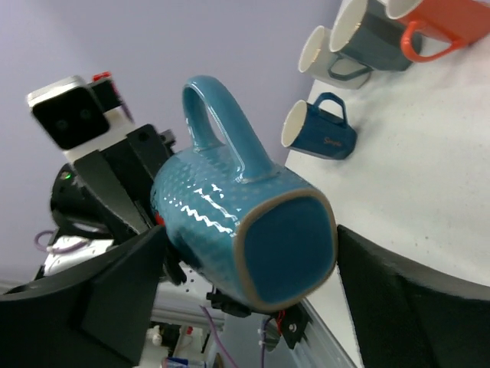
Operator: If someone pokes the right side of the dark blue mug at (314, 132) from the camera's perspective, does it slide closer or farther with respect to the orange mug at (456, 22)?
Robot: farther
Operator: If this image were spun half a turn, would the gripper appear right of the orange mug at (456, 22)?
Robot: yes
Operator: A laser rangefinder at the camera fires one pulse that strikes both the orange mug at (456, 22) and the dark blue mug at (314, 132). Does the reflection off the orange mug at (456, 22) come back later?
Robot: no
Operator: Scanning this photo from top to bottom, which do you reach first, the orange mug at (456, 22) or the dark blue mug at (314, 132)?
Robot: the orange mug
